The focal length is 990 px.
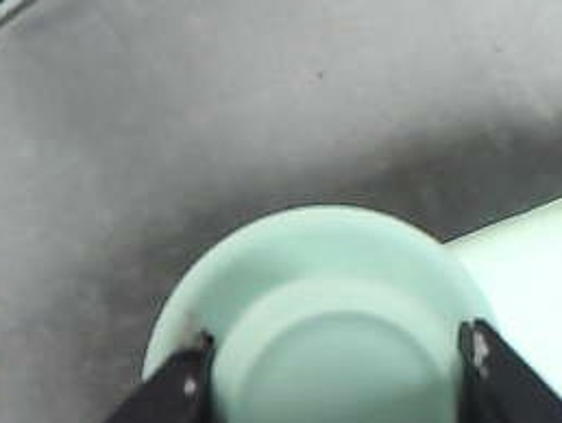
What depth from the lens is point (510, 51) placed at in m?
0.409

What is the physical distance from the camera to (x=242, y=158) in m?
0.401

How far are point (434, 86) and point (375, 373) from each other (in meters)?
0.311

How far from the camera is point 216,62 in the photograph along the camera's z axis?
15.92 inches

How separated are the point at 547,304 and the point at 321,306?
8.43 inches

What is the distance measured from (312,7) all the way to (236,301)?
306mm

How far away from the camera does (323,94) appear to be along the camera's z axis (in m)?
0.404

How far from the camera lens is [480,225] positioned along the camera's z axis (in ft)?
1.311

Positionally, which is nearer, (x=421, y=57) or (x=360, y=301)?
(x=360, y=301)

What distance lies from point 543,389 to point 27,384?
1.039 feet

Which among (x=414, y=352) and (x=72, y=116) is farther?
(x=72, y=116)

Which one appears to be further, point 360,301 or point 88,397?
point 88,397

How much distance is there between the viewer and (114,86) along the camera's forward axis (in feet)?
1.321

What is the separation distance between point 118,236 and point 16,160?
0.164 feet

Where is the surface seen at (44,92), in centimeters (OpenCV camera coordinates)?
(-9.5, -4.8, 40.1)

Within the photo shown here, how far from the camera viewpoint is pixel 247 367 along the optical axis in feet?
0.355

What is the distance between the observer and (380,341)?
10.8 cm

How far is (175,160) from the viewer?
1.311 feet

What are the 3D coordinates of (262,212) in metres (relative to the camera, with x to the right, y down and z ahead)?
(-0.007, 0.000, 0.397)

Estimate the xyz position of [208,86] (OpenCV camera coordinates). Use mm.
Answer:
(-30, -51, 403)

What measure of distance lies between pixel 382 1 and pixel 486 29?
0.151 ft
